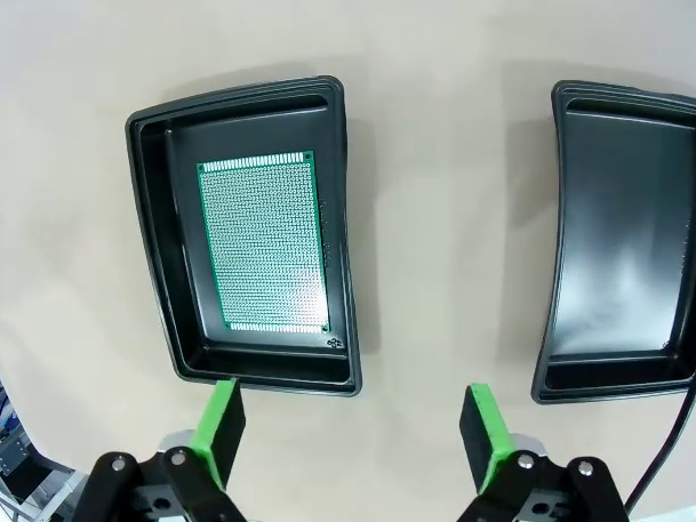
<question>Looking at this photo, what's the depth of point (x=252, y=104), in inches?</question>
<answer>Somewhere near 9 inches.</answer>
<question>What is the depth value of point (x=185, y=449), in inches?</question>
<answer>Its depth is about 4 inches.</answer>
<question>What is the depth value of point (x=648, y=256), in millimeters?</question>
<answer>Depth: 216 millimeters.</answer>
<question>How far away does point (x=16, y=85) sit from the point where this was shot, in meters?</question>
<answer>0.26 meters from the camera.</answer>
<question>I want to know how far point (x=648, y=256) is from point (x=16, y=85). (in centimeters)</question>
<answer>The distance is about 52 centimeters.</answer>
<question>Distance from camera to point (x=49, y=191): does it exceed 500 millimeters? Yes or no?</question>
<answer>no</answer>
